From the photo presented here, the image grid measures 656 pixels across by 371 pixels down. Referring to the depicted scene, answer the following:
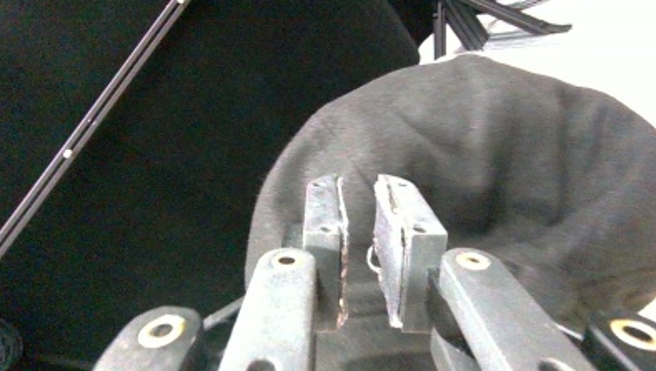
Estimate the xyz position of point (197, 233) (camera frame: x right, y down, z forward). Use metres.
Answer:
(-0.445, 0.164, 1.226)

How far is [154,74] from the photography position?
101.8cm

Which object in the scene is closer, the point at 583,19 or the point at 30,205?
the point at 30,205

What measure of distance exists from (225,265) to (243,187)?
0.983 ft

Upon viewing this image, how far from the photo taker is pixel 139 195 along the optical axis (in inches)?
43.28

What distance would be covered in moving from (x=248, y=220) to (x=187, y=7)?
2.318ft

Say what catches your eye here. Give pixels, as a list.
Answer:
- bag [505, 188]

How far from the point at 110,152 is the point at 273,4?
668 millimetres

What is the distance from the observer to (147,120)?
1046mm

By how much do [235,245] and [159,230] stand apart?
0.267m

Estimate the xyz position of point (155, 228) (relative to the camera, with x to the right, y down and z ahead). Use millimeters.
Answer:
(-554, 139, 1154)

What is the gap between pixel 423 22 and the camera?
1.725 meters

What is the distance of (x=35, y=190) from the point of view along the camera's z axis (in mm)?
938

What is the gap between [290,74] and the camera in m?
1.227

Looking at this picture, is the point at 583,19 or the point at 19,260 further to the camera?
the point at 583,19

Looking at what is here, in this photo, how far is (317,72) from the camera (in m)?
1.276

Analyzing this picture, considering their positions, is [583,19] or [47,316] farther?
[583,19]

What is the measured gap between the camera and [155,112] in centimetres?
105.1
